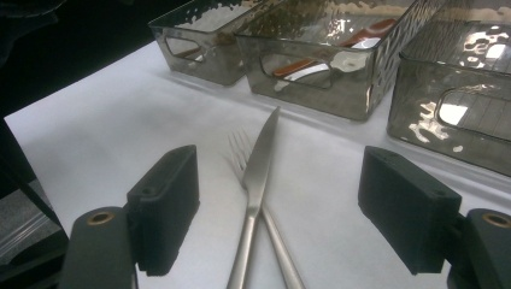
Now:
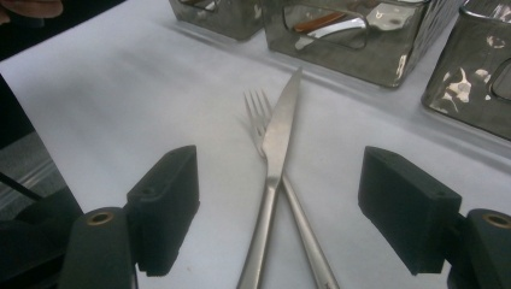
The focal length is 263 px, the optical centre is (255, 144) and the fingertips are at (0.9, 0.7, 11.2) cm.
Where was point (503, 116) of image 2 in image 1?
[456, 140]
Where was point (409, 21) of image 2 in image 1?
[364, 63]
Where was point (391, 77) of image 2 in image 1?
[359, 111]
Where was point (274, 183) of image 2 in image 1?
[254, 212]
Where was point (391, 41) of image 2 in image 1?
[352, 81]
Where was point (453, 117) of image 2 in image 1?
[416, 144]
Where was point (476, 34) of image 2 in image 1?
[416, 72]
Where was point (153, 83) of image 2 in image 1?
[147, 126]
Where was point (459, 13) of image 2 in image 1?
[400, 57]
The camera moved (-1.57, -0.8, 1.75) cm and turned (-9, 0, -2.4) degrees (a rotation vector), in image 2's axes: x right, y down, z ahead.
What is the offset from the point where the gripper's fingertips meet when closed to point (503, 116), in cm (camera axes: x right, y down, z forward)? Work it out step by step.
Match in image 1: (456, 140)
Lens distortion: small
Without the rotation = (456, 140) rotated by (9, 0, 2.4) degrees = (459, 107)
Disparity in x = 459 - 503 = -44 px
Pixels from centre = 459 - 255 = 204 px
Depth = (focal length * move right - pixels from centre * move ahead) / disparity = (263 * (-1.57) - 204 * 1.75) / (-44) = (-412.91 - 357) / (-44) = -769.91 / (-44) = 17.5 cm
Right of the camera ~ 16.7 cm
Down from the camera ~ -1.9 cm
From the fingertips = (right, down, depth) - fingertips = (16.7, -1.9, 17.5) - (0.9, 0.7, 11.2) = (15.8, -2.6, 6.3) cm
Would closing now pinch that exact spot? no
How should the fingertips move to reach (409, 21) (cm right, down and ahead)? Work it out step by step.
Match in image 1: (364, 63)
Lens distortion: small
Without the rotation = (364, 63) rotated by (9, 0, 2.4) degrees = (375, 20)
Disparity in x = 375 - 409 = -34 px
Pixels from centre = 375 - 255 = 120 px
Depth = (focal length * move right - pixels from centre * move ahead) / disparity = (263 * (-1.57) - 120 * 1.75) / (-34) = (-412.91 - 210) / (-34) = -622.91 / (-34) = 18.3 cm
Right of the camera ~ 10.8 cm
Down from the camera ~ -8.7 cm
From the fingertips = (right, down, depth) - fingertips = (10.8, -8.7, 18.3) - (0.9, 0.7, 11.2) = (9.9, -9.4, 7.1) cm
Would closing now pinch that exact spot? no
